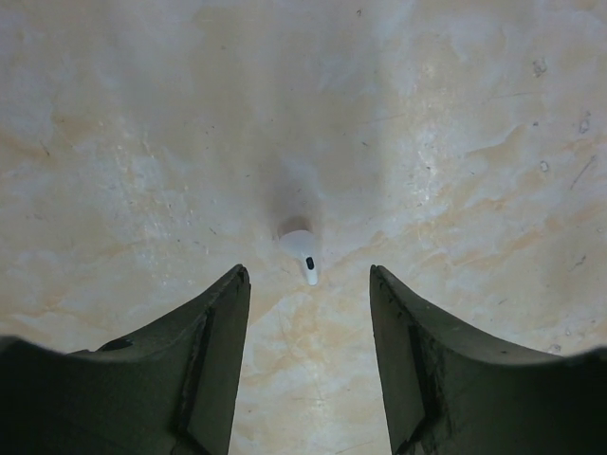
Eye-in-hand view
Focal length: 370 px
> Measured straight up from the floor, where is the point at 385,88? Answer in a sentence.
Its height is 0.0cm.
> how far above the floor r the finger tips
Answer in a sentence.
I'd estimate 3.5cm.
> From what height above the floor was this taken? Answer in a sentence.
The camera is at 16.1cm.
